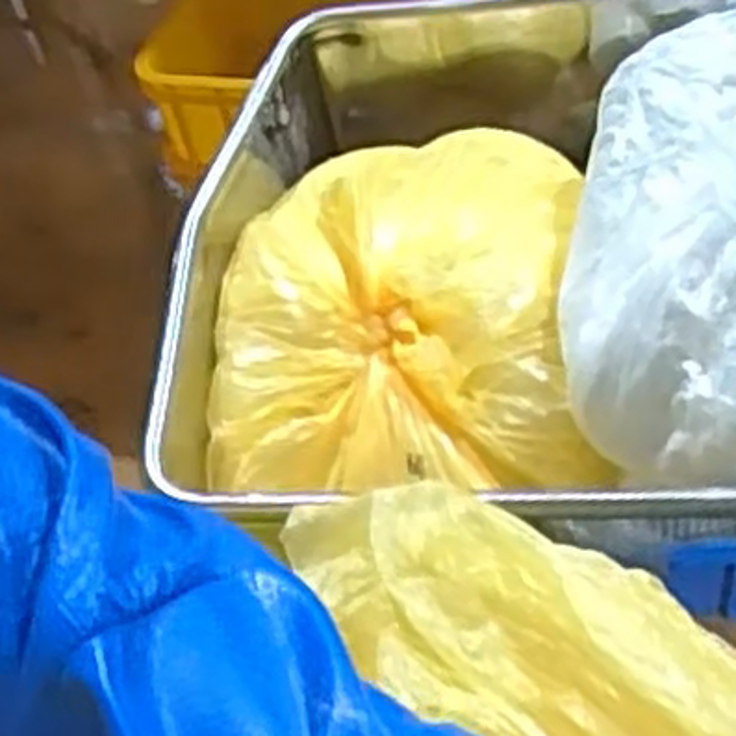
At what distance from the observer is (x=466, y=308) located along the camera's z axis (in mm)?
1076

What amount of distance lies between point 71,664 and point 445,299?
83.7cm

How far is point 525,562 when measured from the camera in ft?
1.351

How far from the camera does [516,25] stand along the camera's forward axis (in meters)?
1.423

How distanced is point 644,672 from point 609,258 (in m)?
0.673

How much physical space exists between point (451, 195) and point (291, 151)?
0.905ft

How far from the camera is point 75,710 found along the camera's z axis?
0.869 ft

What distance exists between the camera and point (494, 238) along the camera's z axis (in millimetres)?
1126

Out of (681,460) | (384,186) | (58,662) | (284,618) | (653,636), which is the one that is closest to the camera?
(58,662)

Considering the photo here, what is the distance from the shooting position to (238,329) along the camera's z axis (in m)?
1.151

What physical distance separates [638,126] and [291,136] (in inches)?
19.15

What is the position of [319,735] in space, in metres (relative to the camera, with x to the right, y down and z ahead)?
(-0.010, 0.078, 0.271)

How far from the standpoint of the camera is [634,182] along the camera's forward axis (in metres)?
1.025

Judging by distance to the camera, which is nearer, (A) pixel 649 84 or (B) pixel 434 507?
(B) pixel 434 507

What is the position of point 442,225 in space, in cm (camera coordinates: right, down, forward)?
(7.1, -13.6, 117.9)

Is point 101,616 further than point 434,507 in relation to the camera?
No

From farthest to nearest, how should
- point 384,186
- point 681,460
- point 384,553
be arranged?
point 384,186, point 681,460, point 384,553

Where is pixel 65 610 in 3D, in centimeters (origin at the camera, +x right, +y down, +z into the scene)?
(-6.3, 5.1, 27.4)

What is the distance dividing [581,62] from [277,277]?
629 millimetres

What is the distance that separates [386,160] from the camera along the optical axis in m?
1.336

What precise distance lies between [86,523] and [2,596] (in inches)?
0.98

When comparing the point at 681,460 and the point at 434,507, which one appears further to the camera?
the point at 681,460

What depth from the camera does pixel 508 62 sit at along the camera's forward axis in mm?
1559
